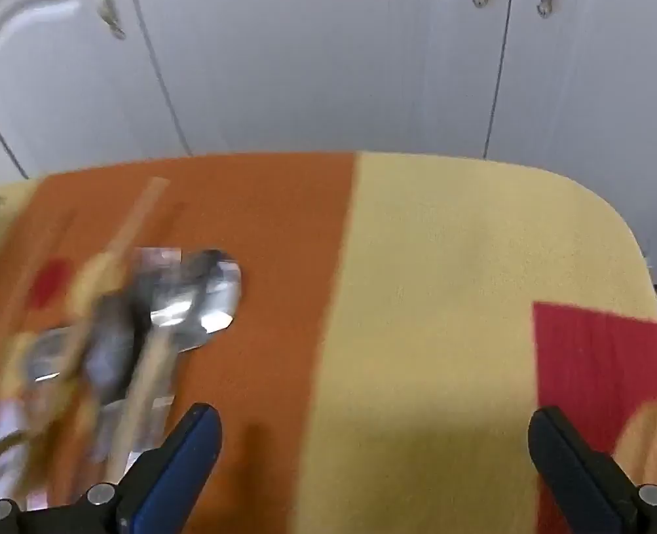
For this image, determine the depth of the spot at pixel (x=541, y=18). About 33.4 cm.
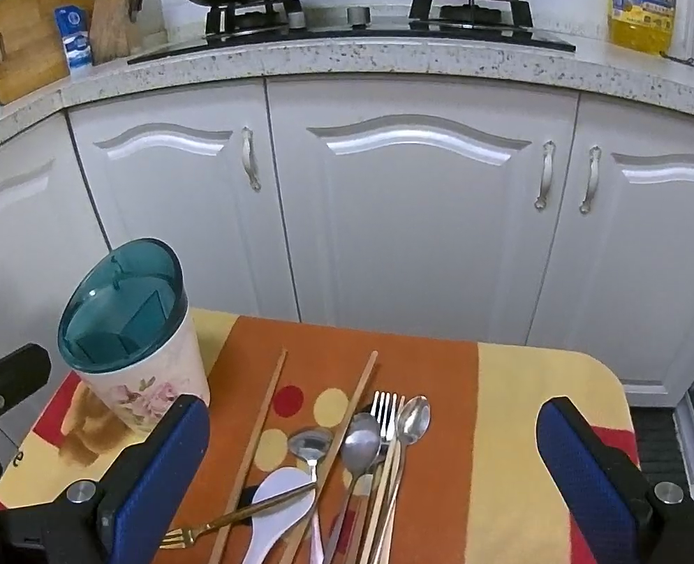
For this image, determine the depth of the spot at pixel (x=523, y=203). About 60.0 cm.
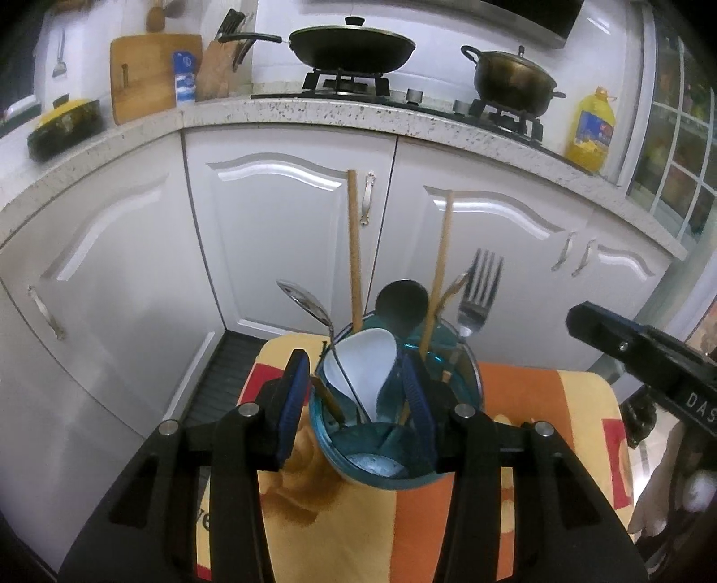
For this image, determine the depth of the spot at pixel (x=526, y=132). About 55.5 cm.
